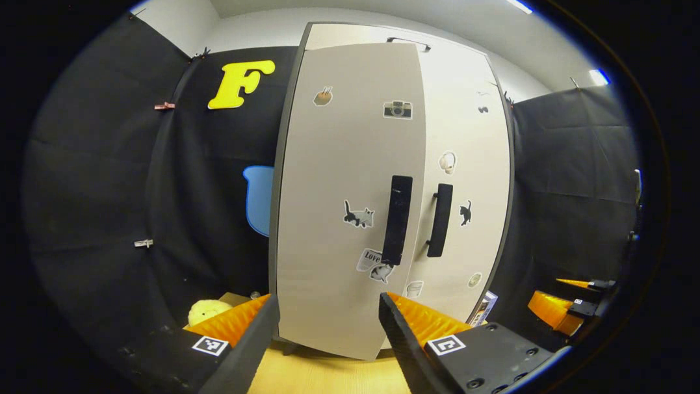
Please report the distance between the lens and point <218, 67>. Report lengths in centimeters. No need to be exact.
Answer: Approx. 67 cm.
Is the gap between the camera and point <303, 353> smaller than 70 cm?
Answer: Yes.
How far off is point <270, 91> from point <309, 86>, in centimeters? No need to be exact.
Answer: Approx. 50 cm.
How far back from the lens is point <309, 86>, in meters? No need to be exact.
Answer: Approx. 0.34 m.
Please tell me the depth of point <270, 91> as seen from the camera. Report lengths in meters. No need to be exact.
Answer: Approx. 0.70 m.
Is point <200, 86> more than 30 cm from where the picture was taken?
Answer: Yes.
